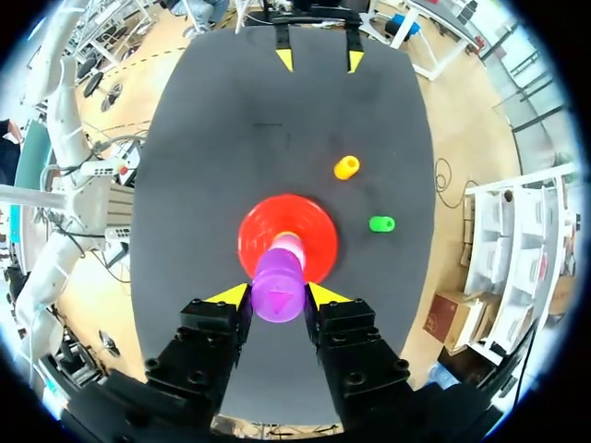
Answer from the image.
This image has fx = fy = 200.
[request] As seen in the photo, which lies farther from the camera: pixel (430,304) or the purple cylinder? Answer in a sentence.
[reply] Of pixel (430,304) and the purple cylinder, the one with the larger depth is pixel (430,304).
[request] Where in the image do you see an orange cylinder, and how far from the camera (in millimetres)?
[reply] (347,167), 292 millimeters
